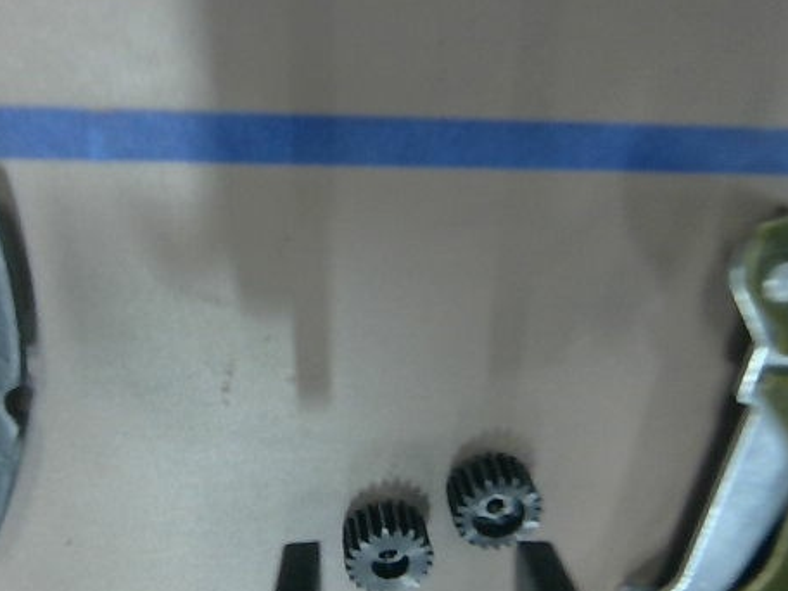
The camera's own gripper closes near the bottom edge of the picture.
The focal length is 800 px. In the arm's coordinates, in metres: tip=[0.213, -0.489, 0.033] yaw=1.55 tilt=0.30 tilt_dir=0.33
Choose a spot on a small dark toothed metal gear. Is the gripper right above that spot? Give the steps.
Small dark toothed metal gear: at (495, 498)
Going straight down, the gripper lands at: (389, 477)
Gap right in the picture ≈ 0.025 m
Gap up in the picture ≈ -0.004 m
Picture right, in the arm's axes = (cos(yaw), sin(yaw)) = (cos(1.55), sin(1.55)) = (0.021, 1.000)
Picture up, in the arm's axes = (-sin(yaw), cos(yaw)) = (-1.000, 0.021)
Move = gap right × picture right + gap up × picture up = 0.025 × (0.021, 1.000) + (-0.004) × (-1.000, 0.021) = (0.005, 0.025) m
New position = tip + move = (0.213, -0.489) + (0.005, 0.025) = (0.218, -0.464) m
Length of the move = √(0.005² + 0.025²) = 0.025 m
Lined up (within 0.02 m)? 0.025 ≥ 0.02, so no
